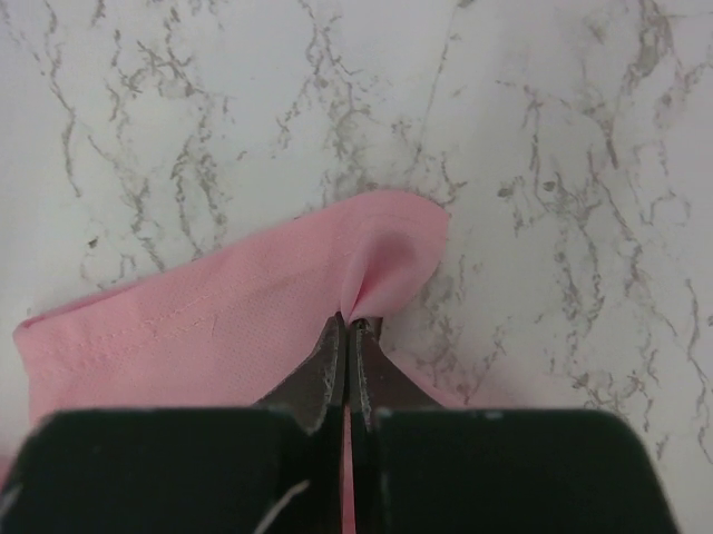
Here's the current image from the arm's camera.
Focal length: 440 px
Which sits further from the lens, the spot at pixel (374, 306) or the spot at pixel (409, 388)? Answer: the spot at pixel (374, 306)
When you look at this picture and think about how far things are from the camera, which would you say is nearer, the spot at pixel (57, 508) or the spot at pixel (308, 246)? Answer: the spot at pixel (57, 508)
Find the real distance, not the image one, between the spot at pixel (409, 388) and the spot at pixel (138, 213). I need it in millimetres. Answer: My estimate is 114mm.
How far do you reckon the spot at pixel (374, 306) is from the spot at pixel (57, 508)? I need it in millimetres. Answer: Best guess: 121mm.
